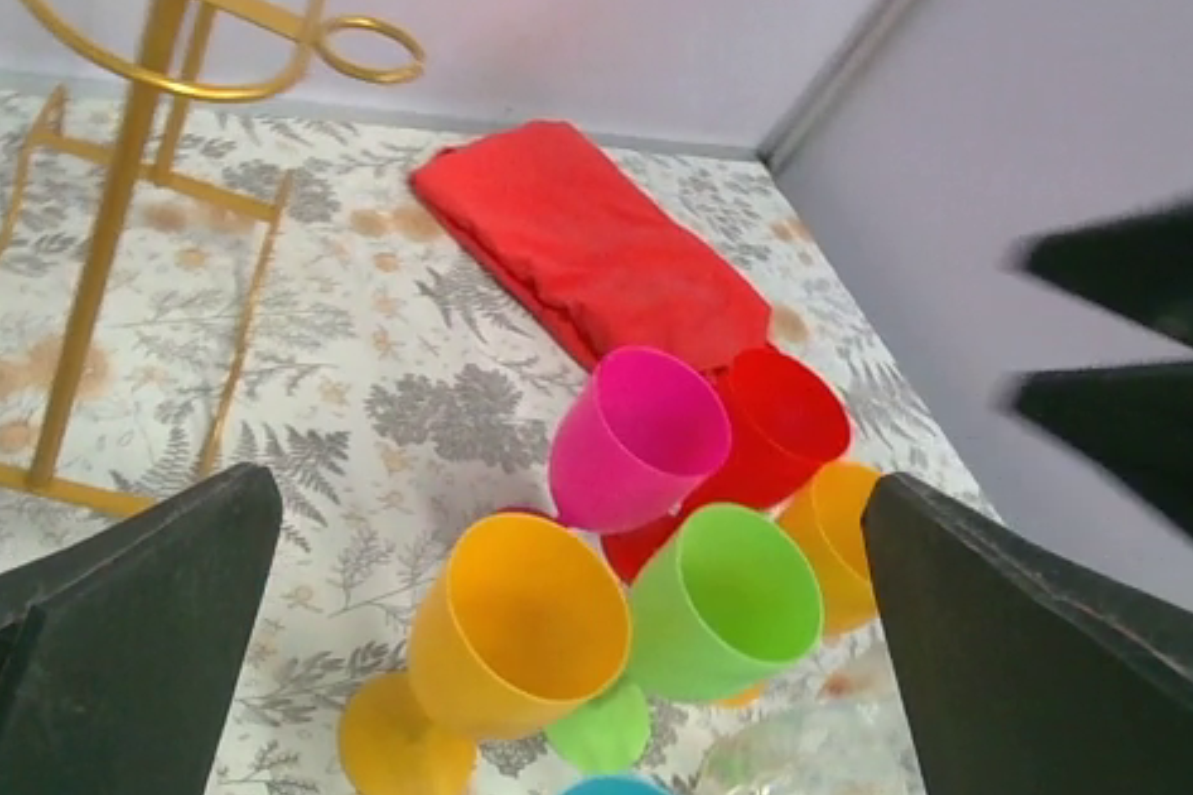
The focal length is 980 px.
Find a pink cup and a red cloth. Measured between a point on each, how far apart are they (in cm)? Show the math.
Pink cup: at (614, 488), depth ≈ 50.2 cm
Red cloth: at (530, 198), depth ≈ 80.7 cm
Gap across the image ≈ 21.0 cm
Depth gap = 80.7 - 50.2 = 30.5 cm
Distance = √(gap across the image² + depth gap²) = √(21.0² + 30.5²) = 37.0 cm
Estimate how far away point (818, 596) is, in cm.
47.8
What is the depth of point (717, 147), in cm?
110.8
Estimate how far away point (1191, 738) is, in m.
0.07
